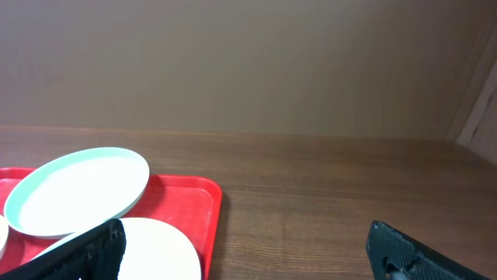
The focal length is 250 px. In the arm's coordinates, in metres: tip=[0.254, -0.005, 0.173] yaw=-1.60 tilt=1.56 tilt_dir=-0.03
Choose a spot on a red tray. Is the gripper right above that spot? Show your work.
Red tray: pixel (178, 201)
Going straight down, the gripper lands: below the image
Error right in the image ≈ -0.097 m
Error up in the image ≈ 0.234 m
Image right, in the arm's axes = (cos(yaw), sin(yaw)) = (cos(-1.60), sin(-1.60)) = (-0.029, -1.000)
Image up, in the arm's axes = (-sin(yaw), cos(yaw)) = (1.000, -0.029)
Move = error right × image right + error up × image up = -0.097 × (-0.029, -1.000) + 0.234 × (1.000, -0.029) = (0.237, 0.090) m
New position = tip + move = (0.254, -0.005) + (0.237, 0.090) = (0.491, 0.085) m
Length of the move = √(0.237² + 0.090²) = 0.254 m
Lined up (within 0.02 m)? 0.254 ≥ 0.02, so no
